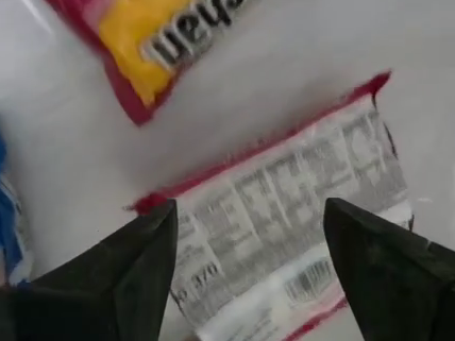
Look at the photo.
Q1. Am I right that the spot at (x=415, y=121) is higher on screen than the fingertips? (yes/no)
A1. yes

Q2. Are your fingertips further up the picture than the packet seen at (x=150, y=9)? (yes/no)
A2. no

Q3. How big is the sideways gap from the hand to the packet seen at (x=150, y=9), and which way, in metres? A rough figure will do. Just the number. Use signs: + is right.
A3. -0.03

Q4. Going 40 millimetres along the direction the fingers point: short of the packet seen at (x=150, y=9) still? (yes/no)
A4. no

